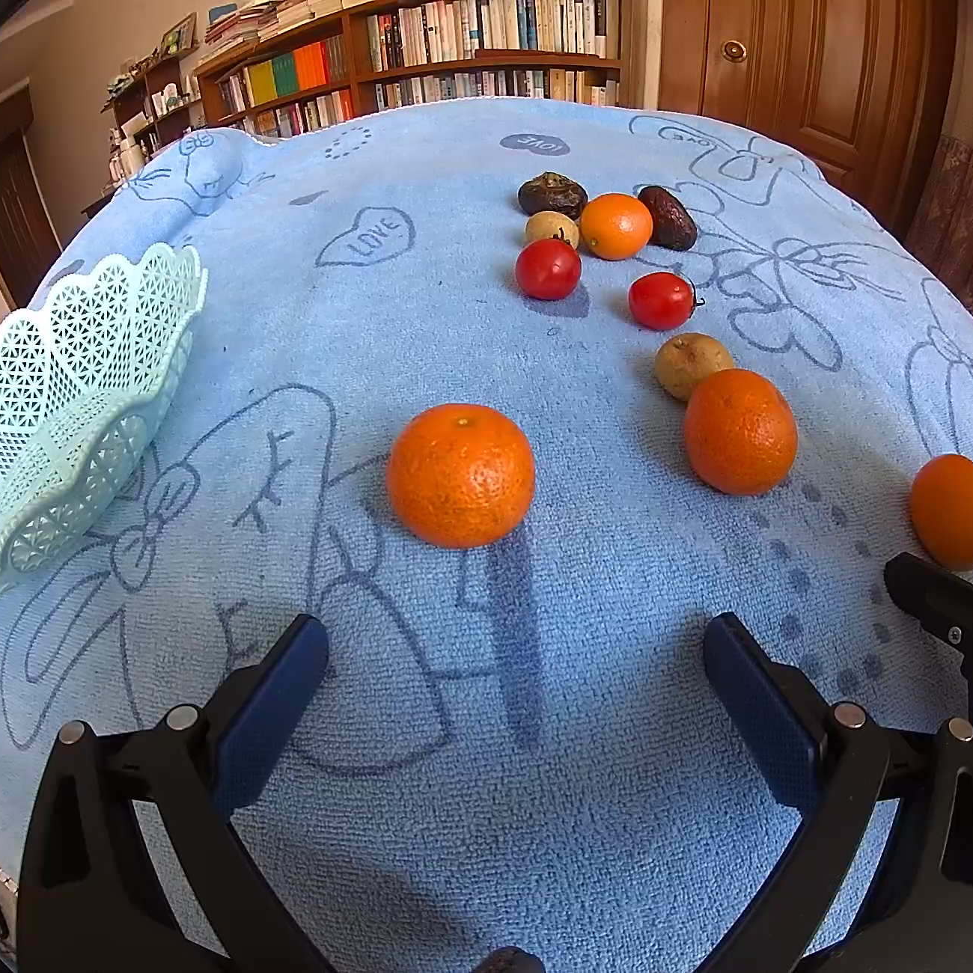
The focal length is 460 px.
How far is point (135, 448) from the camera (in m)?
0.11
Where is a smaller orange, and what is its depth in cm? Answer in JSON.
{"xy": [614, 224], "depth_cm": 20.1}
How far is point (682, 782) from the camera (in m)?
0.09
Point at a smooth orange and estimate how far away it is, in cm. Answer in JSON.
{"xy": [461, 464], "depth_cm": 10.7}
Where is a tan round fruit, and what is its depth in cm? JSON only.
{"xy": [685, 359], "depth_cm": 14.5}
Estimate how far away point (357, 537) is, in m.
0.13
